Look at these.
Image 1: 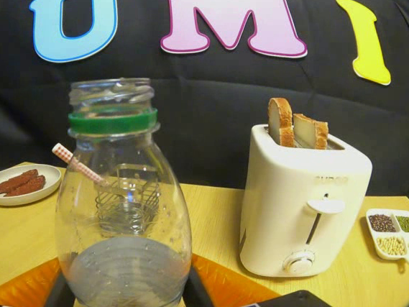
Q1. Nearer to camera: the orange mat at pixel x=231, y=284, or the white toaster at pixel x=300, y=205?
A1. The orange mat.

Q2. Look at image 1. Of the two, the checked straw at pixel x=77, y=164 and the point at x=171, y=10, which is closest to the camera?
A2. The checked straw at pixel x=77, y=164.

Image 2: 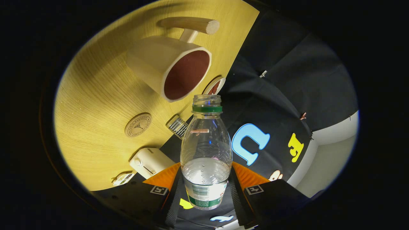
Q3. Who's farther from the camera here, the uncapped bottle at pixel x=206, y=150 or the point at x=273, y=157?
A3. The point at x=273, y=157.

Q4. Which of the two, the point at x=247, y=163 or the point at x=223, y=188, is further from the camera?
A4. The point at x=247, y=163.

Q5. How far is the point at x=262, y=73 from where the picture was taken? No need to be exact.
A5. 803 mm.

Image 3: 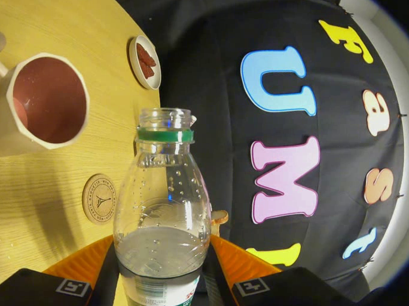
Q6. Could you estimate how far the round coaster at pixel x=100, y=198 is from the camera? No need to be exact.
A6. 262 mm.

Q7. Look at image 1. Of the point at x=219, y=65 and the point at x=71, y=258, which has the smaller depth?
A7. The point at x=71, y=258.

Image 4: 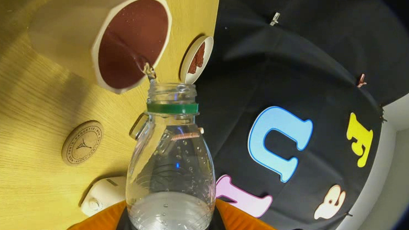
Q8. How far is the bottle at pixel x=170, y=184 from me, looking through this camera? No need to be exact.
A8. 93 mm.

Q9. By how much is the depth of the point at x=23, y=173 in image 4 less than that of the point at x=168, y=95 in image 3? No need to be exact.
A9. 607 mm.

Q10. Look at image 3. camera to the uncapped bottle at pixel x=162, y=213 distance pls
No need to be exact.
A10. 95 mm.

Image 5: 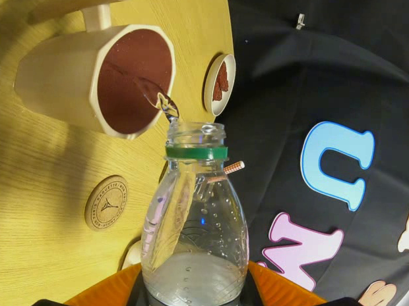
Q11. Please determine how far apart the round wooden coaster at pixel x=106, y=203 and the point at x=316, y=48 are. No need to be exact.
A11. 1046 mm.

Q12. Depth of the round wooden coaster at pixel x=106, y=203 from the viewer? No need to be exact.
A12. 266 mm.

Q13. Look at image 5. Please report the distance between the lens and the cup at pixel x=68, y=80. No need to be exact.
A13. 81 mm.

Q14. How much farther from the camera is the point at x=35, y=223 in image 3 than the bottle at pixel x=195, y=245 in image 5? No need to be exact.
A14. 45 mm.

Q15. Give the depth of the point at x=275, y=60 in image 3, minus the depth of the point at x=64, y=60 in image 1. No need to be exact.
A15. 167 mm.

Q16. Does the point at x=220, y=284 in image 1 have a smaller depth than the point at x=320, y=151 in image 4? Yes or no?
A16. Yes.

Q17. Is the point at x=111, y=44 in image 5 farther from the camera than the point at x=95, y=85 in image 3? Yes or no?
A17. No.

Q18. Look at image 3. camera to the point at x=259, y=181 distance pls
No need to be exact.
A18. 696 mm.

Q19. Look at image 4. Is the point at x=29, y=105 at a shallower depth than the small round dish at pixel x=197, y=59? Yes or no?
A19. Yes.

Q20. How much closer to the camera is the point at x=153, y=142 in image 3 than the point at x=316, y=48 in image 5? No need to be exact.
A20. 687 mm.

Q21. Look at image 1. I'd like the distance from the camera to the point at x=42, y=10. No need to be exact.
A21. 480 mm.

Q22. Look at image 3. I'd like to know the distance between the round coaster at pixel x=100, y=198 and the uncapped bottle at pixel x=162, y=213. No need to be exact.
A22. 220 mm.

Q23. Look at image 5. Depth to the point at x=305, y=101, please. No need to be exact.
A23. 768 mm.

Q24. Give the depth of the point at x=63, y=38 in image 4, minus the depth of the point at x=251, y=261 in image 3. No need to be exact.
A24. -28 mm.

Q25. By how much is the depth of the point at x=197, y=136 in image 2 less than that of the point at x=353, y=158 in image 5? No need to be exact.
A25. 570 mm.

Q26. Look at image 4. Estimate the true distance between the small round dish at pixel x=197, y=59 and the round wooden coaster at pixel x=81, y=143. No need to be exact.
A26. 476 mm.

